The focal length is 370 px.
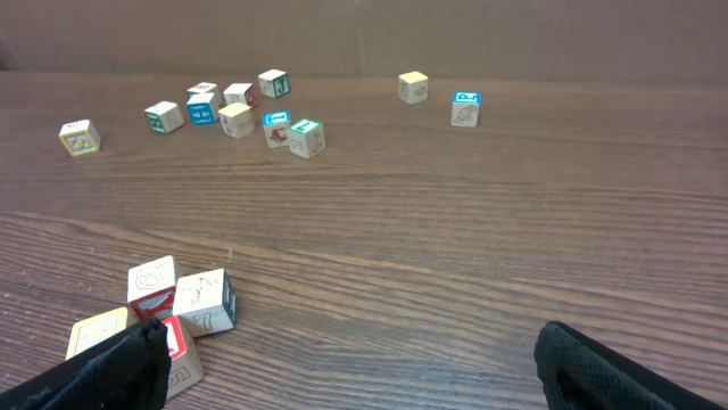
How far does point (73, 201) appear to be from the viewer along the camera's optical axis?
1.231ft

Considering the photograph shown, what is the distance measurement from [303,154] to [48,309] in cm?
25.2

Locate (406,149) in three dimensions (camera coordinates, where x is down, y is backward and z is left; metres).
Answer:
(-0.059, -0.405, -0.050)

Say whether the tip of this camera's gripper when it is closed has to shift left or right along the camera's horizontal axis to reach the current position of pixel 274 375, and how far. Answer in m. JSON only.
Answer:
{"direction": "left", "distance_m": 0.051}

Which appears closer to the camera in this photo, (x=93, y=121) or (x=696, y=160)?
(x=696, y=160)

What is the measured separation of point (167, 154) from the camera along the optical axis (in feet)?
1.432

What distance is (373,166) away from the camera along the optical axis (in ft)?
1.258

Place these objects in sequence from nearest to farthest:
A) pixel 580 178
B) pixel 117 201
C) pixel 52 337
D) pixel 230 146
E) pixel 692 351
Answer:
pixel 692 351 < pixel 52 337 < pixel 580 178 < pixel 117 201 < pixel 230 146

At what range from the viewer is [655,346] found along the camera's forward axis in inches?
8.50

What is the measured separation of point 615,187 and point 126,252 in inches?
17.07

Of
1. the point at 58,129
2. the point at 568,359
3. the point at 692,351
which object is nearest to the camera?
the point at 568,359

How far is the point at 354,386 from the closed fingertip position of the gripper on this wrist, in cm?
13.6

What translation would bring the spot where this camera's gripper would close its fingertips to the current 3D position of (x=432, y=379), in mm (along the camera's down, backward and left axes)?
(66, -116, -41)

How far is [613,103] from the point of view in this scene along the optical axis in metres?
0.456

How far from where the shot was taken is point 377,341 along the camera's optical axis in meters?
0.232

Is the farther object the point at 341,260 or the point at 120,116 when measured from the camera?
the point at 120,116

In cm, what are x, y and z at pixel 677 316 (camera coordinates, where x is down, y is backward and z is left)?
(7.1, -23.0, -19.9)

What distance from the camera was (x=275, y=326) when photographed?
0.806ft

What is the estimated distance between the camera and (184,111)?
1.744 ft

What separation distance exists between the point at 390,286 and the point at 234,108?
1.005 feet

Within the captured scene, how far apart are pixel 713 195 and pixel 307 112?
433 millimetres

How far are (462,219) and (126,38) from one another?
0.706m

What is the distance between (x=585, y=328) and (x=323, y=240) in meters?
0.193

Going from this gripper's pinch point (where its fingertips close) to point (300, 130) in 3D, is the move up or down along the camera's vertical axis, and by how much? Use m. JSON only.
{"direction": "up", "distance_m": 0.112}

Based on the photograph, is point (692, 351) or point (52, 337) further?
point (52, 337)

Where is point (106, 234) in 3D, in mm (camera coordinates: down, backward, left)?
(28, -331, 230)

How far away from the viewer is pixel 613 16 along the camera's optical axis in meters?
0.456
